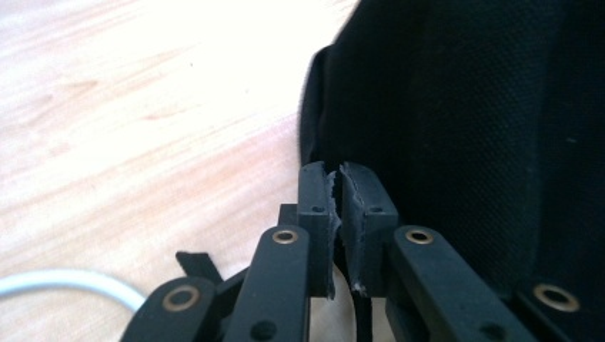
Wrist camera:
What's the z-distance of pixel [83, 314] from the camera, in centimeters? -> I'd say 11.4 centimeters.
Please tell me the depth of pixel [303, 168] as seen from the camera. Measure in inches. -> Somewhere near 4.2 inches.
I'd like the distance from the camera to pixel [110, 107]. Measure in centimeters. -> 17.6 centimeters, roughly.
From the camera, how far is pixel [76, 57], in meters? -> Its depth is about 0.203 meters.
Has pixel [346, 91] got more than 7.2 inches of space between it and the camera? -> No.
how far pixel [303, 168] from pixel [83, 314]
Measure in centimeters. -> Approximately 9.8 centimeters.
